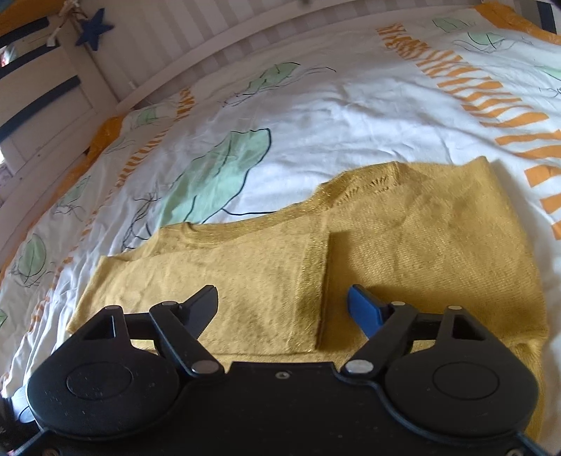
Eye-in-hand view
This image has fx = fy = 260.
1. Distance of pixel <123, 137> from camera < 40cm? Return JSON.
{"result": false}
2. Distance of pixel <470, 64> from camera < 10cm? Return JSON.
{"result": false}
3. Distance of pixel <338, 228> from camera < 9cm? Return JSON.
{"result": false}
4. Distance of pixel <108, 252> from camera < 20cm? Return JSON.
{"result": false}
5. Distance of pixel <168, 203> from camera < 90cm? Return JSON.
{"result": true}
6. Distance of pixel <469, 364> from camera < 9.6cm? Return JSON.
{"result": true}
